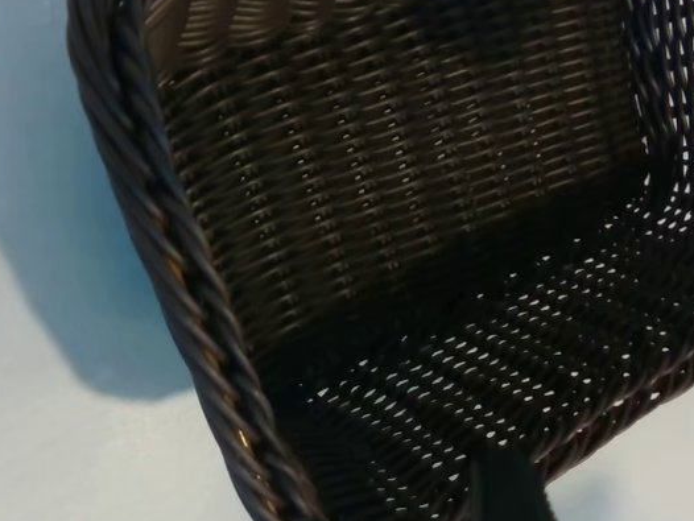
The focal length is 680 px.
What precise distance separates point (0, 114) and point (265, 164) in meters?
0.09

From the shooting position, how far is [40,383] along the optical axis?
240mm

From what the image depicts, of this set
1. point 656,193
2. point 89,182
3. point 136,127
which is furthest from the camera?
point 656,193

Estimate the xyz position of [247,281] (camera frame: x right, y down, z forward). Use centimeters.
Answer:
(-3.8, 0.8, 26.2)

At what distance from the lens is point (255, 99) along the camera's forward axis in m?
0.25

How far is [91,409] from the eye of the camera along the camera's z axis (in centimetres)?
25.3

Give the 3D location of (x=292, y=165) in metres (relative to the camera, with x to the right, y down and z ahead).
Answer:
(-0.021, -0.037, 0.265)

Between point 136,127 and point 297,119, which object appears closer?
point 136,127

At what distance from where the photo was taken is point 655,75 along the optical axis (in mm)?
360

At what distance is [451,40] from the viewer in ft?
0.97

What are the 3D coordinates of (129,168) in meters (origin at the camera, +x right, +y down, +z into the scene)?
(-0.053, -0.022, 0.165)

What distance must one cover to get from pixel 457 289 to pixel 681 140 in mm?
150

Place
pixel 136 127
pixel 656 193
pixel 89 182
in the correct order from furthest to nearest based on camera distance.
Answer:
pixel 656 193 → pixel 89 182 → pixel 136 127

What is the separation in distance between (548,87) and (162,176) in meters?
0.23

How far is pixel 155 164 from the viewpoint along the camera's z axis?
0.17 metres

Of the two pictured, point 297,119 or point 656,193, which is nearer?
point 297,119

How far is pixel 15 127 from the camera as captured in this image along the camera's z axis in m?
0.22

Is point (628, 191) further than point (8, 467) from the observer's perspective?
Yes

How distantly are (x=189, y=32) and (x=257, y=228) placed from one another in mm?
75

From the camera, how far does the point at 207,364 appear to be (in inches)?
6.95

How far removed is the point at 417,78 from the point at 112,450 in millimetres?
194

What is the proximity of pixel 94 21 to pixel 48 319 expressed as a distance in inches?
4.65

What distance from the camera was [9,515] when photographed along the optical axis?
24.3 cm
